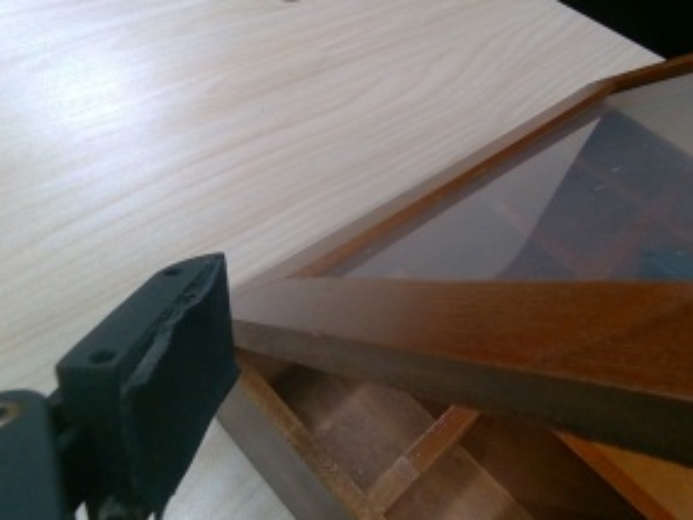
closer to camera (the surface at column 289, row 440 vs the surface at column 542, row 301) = surface at column 542, row 301
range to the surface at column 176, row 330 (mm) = 78
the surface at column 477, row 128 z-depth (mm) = 350
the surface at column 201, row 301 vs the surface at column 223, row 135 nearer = surface at column 201, row 301
